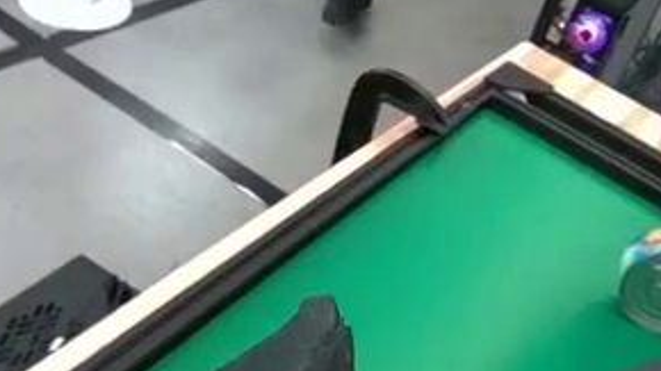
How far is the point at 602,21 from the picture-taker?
6.924ft

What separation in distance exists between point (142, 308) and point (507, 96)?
17.86 inches

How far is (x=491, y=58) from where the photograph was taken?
264.9 cm

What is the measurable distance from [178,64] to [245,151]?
1.302 feet

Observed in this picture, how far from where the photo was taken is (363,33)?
257.3cm

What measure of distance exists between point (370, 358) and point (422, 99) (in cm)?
27.9

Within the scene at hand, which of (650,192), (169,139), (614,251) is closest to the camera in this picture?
(614,251)

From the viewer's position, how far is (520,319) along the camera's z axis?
1.787ft

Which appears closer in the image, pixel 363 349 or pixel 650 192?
pixel 363 349

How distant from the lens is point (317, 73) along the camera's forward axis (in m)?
2.317

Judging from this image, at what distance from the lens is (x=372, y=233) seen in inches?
23.07

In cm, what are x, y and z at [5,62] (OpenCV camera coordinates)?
(-80.6, -30.9, 202.7)

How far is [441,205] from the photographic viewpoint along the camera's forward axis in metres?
0.628

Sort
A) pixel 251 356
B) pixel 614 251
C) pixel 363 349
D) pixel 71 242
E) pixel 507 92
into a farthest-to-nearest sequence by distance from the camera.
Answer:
pixel 71 242 → pixel 507 92 → pixel 614 251 → pixel 363 349 → pixel 251 356

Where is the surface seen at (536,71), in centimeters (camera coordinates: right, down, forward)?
(24.4, -13.5, 84.9)

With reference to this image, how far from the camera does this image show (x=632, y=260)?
0.553 meters

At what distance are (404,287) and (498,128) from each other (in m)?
0.264

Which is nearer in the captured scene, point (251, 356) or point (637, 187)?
point (251, 356)

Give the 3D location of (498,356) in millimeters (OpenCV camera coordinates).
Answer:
(120, 122, 512)

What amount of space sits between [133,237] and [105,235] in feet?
0.176

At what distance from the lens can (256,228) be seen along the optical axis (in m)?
0.545

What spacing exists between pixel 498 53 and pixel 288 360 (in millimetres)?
2734

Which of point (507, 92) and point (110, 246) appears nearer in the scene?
point (507, 92)
